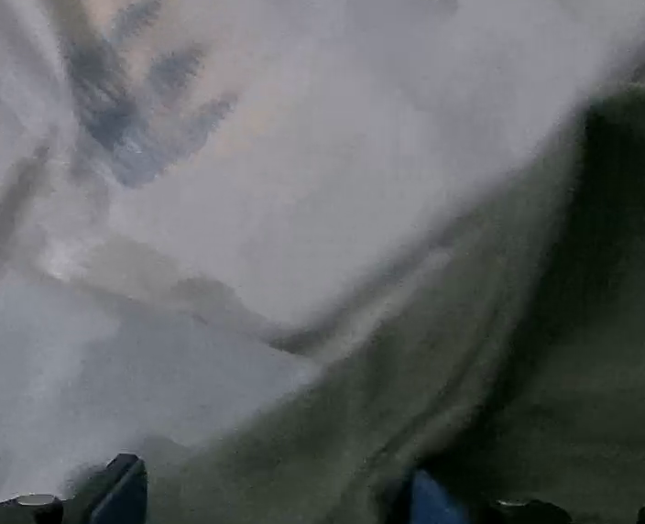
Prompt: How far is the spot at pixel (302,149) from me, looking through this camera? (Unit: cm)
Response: 28.0

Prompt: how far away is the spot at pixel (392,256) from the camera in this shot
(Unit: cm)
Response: 22.0

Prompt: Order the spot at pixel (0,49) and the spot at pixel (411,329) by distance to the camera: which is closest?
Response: spot at pixel (411,329)

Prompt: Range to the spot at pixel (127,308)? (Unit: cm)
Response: 25.0

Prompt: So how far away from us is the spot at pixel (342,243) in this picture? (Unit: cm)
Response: 23.6

